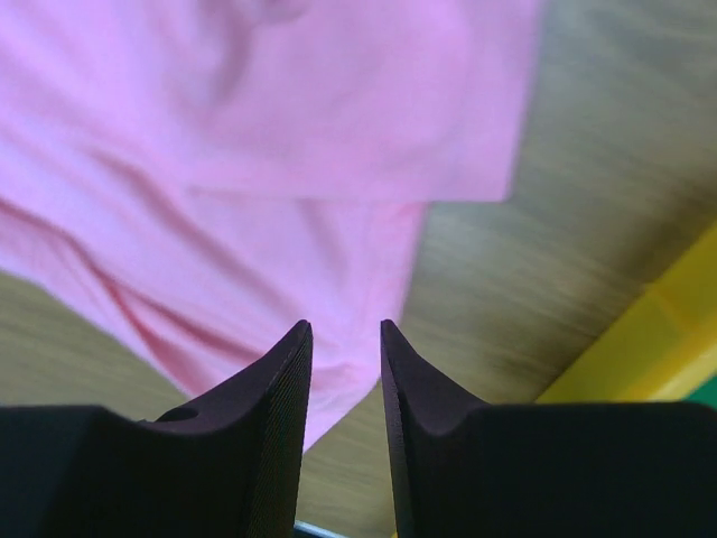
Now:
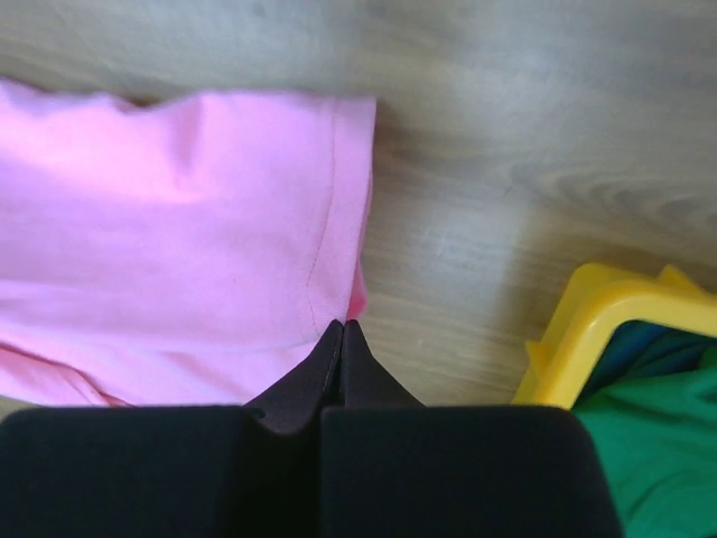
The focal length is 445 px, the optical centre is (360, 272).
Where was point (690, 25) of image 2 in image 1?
out of view
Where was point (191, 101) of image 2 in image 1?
out of view
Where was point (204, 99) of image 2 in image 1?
out of view
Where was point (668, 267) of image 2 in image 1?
out of view
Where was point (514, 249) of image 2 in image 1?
[671, 174]
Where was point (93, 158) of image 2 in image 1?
out of view
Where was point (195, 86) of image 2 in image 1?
out of view
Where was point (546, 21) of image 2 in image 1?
out of view
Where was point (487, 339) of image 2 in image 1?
[592, 273]
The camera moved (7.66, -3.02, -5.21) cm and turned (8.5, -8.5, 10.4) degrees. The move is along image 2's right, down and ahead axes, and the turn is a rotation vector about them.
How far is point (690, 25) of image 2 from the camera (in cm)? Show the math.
Match in image 1: out of view, so can't triangulate
Depth ~ 17.9 cm
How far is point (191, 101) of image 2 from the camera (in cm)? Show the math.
Match in image 1: out of view, so can't triangulate
Depth ~ 21.3 cm
